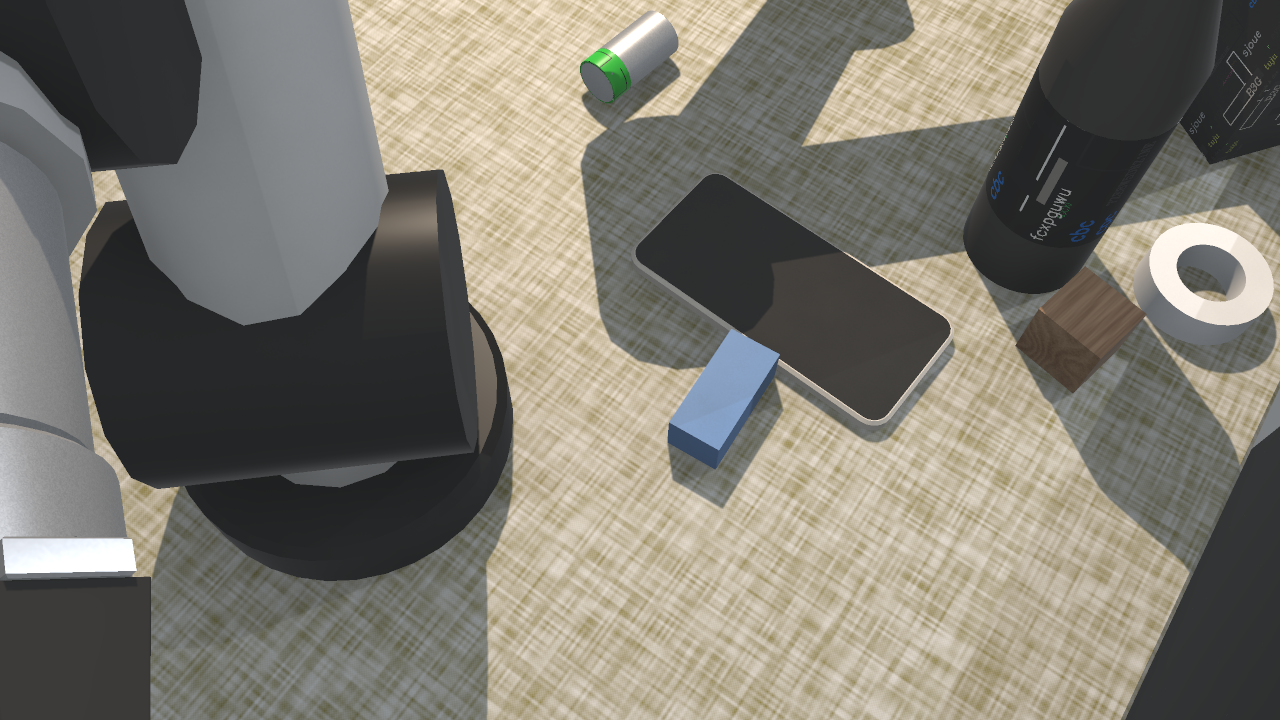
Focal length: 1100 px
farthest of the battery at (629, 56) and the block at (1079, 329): The battery.
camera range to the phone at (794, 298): 52.3cm.
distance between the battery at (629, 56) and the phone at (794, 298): 15.9cm.
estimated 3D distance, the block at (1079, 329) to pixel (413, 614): 31.3cm.
